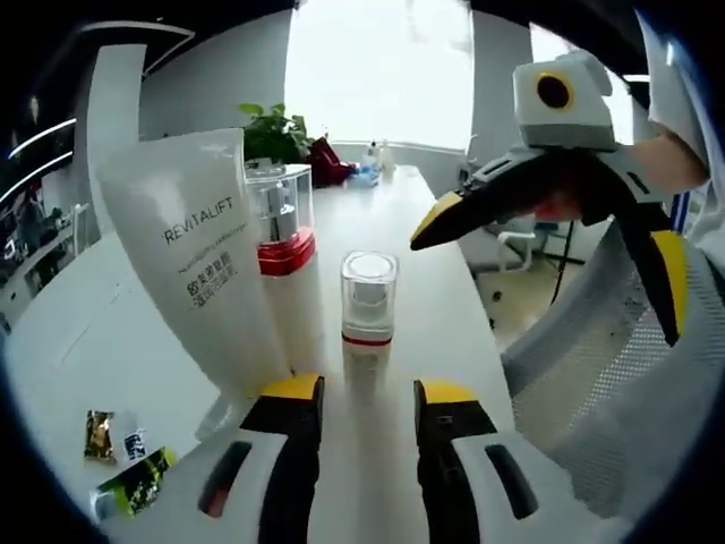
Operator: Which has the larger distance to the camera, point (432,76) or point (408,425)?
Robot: Between point (432,76) and point (408,425), the one lying at greater depth is point (432,76).
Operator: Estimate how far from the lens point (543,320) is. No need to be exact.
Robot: In camera coordinates, point (543,320) has a depth of 184 mm.
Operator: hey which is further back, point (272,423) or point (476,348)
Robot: Out of point (272,423) and point (476,348), the one further from the camera is point (476,348).
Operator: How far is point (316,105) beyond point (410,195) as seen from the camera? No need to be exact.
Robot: Along the optical axis, point (316,105) is offset behind point (410,195) by 1085 mm.
